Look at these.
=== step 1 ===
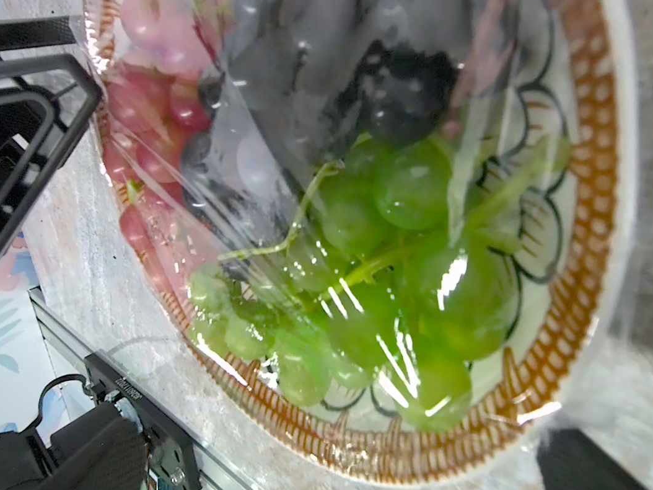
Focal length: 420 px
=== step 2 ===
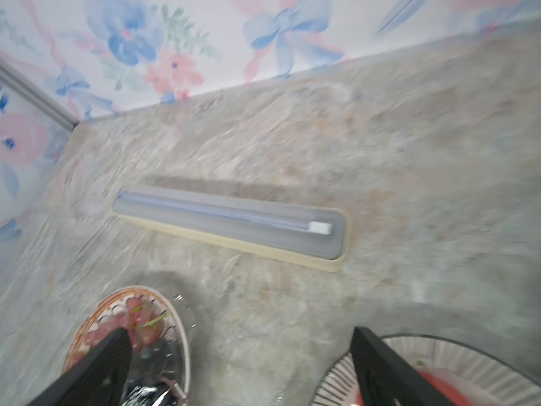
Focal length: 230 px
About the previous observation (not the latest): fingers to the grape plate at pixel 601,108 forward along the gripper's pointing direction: 1.0 centimeters
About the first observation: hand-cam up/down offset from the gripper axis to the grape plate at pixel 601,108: 6.9 centimeters up
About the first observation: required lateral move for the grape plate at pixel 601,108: Right
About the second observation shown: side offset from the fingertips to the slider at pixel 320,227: 7.9 centimeters right
